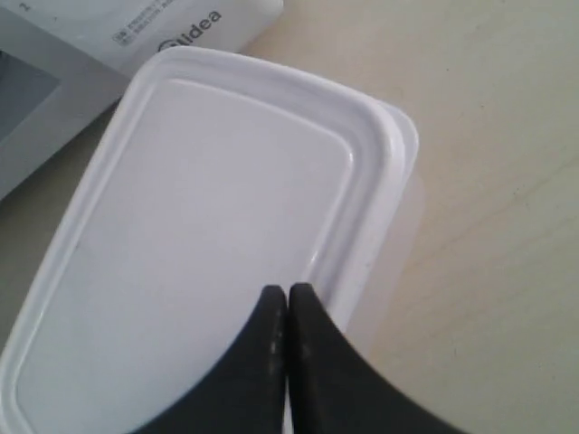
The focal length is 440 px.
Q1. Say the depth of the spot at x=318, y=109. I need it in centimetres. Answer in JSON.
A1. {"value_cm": 15.0}

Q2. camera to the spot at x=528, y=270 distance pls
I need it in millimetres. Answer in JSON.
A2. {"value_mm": 158}

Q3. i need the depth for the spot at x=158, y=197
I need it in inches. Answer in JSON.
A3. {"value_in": 7.0}

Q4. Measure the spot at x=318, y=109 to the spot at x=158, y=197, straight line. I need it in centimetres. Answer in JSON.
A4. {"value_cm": 7.4}

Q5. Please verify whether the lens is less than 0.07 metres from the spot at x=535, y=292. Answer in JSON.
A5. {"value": false}

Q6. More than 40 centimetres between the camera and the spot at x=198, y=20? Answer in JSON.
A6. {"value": false}

